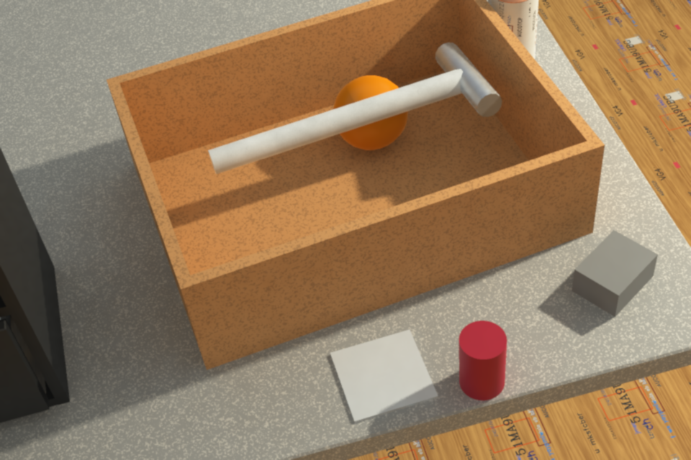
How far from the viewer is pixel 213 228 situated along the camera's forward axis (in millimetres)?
1090

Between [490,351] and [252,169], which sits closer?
[490,351]

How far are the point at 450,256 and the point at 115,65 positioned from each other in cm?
53.2

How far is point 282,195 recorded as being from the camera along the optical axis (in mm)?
1114

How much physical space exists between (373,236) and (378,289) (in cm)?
7.5

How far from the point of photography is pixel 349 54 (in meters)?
1.159

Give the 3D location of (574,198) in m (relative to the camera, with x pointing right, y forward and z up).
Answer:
(0.215, 0.997, 0.030)

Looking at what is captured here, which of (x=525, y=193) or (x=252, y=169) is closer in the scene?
(x=525, y=193)

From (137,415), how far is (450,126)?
1.518ft

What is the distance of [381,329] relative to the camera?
991 mm

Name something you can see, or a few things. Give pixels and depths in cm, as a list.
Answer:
- block (614, 272): 97.2 cm
- tile (383, 376): 95.3 cm

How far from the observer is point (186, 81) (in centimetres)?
110.5

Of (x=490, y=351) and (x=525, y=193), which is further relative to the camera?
(x=525, y=193)

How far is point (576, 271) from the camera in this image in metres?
0.978

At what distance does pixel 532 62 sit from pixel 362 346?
326 mm

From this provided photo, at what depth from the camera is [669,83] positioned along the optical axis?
2275mm

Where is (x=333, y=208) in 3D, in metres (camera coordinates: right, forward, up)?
(-0.012, 1.096, 0.023)

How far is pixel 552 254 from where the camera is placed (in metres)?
1.034
